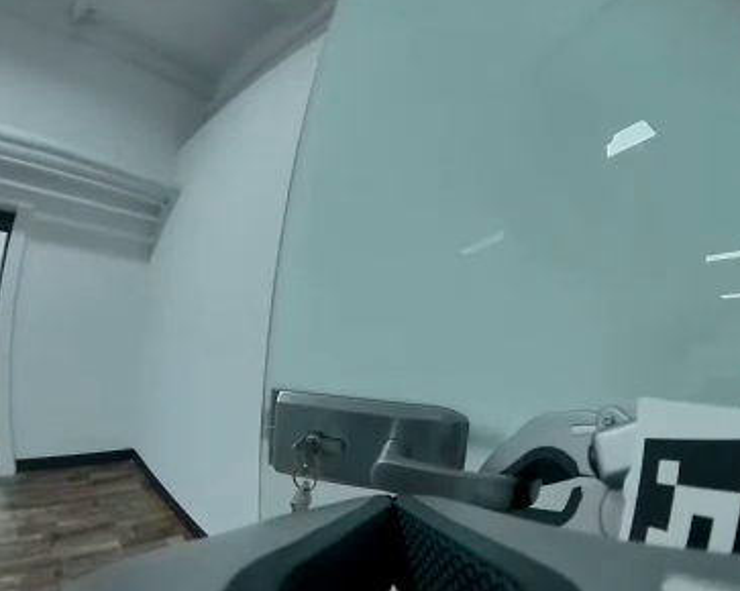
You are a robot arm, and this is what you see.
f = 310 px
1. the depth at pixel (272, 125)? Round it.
48 in
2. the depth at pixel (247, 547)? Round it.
2 in
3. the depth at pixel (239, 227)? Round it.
48 in
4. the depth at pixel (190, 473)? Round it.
48 in
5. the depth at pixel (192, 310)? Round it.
53 in
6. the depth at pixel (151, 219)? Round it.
72 in
